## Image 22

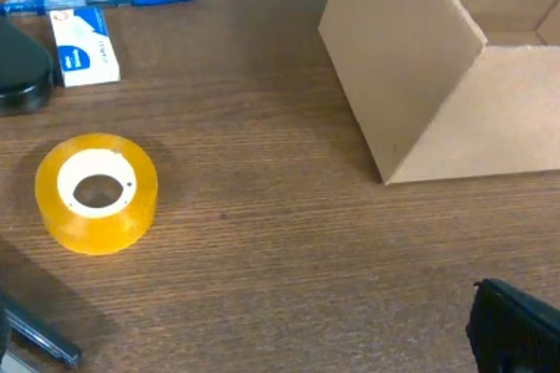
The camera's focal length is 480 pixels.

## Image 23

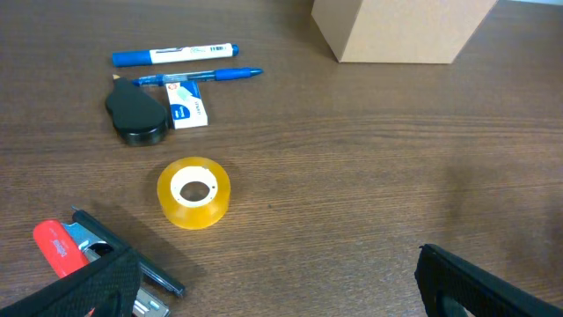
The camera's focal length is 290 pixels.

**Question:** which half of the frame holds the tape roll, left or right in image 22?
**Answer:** left

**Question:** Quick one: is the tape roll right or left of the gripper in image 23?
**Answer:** left

